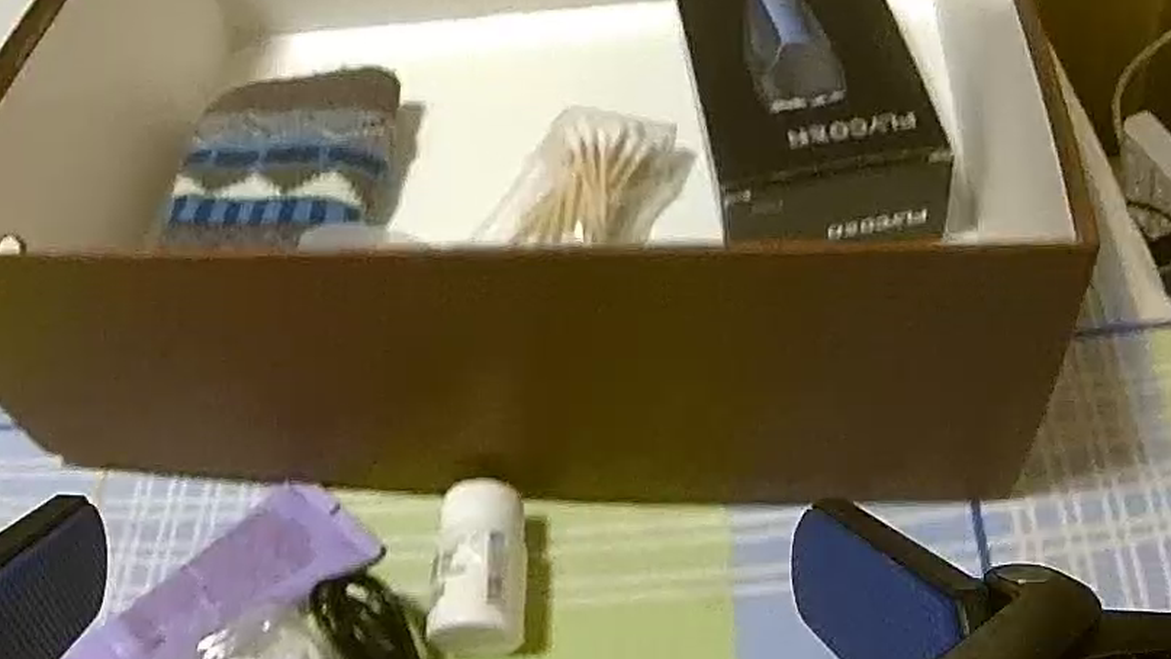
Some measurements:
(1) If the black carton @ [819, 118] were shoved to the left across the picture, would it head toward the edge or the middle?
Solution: The middle
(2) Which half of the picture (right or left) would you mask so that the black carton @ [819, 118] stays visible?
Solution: Left
